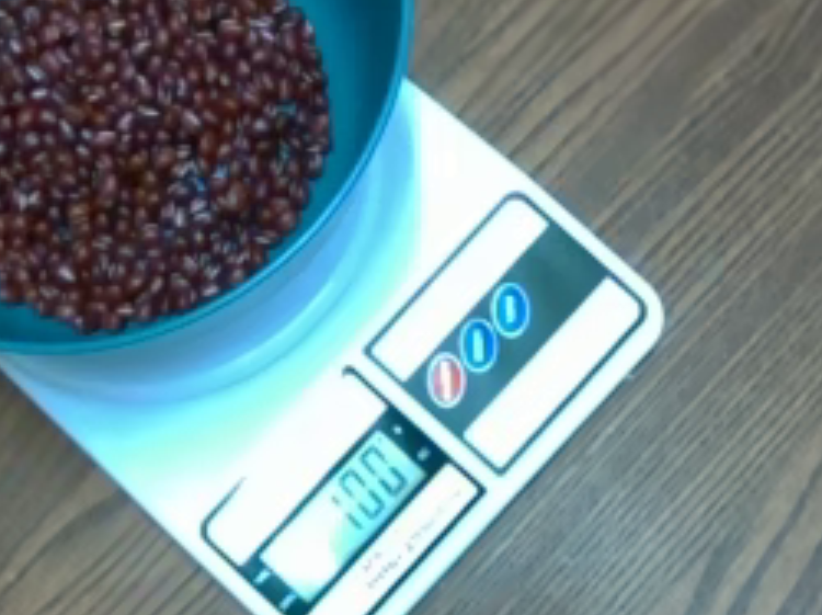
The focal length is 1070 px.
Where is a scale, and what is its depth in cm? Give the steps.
Position in the image: (327, 425)
Edge pixels: (162, 522), (510, 163)
Apparent size = √((510 - 162)² + (522 - 163)²) = 500 px
Real size ≈ 15.2 cm
Depth = focal length × real size / apparent size = 1070 × 15.2 / 500 = 32.5 cm
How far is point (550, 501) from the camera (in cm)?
33.0
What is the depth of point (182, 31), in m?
0.32
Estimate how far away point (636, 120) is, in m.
0.34
